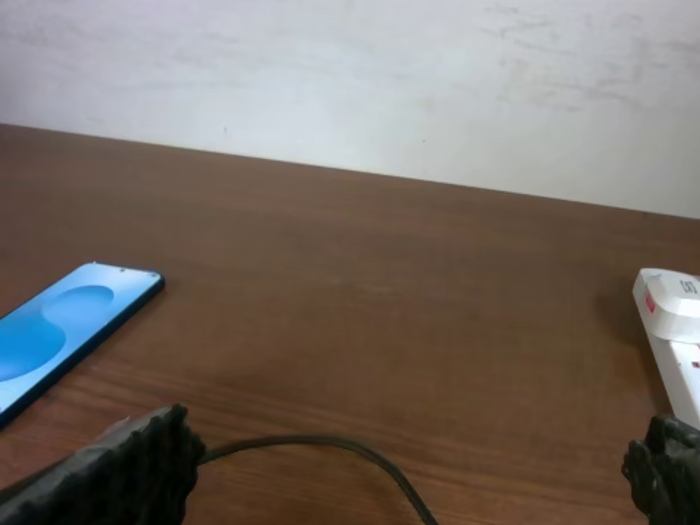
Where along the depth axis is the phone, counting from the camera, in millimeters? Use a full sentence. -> From where the picture was taken, the phone is about 304 mm away.
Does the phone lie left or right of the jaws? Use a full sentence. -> To grasp the phone, the jaws have to slide left.
